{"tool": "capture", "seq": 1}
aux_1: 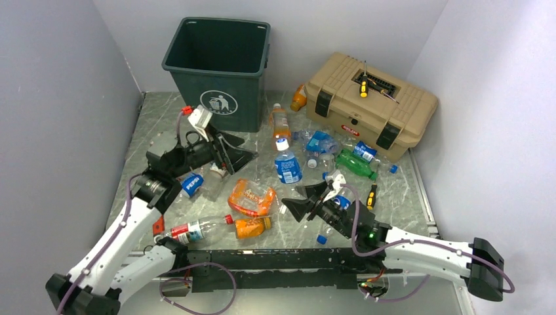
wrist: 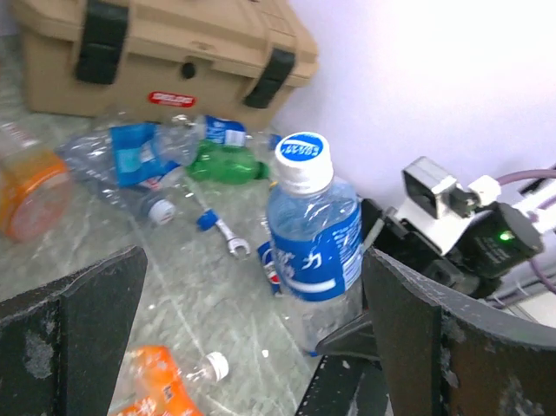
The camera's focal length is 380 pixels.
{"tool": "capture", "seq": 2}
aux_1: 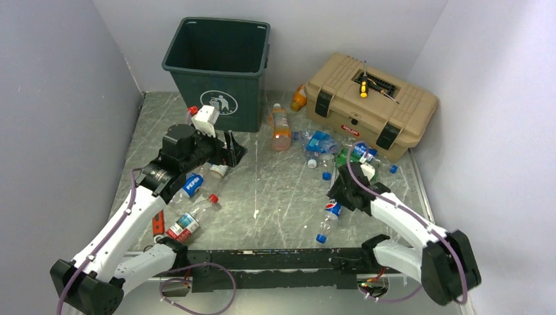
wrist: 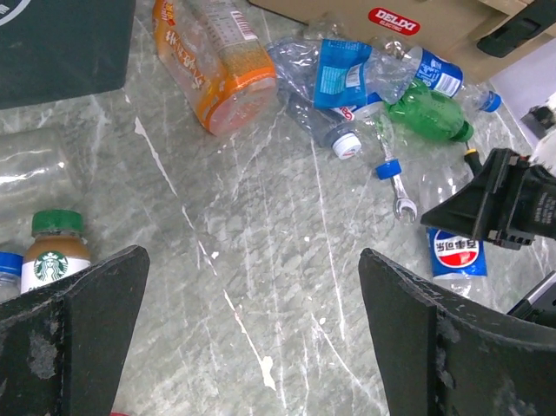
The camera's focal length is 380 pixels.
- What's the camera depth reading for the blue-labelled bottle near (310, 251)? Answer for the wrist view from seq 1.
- 8.9 inches.
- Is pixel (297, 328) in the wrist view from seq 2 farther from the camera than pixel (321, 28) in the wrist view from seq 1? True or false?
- False.
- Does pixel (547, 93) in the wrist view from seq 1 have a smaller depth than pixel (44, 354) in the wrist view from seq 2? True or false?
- False.
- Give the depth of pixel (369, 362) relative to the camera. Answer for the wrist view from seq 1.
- 22.1 inches.
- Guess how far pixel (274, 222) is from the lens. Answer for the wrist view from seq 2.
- 17.2 inches.
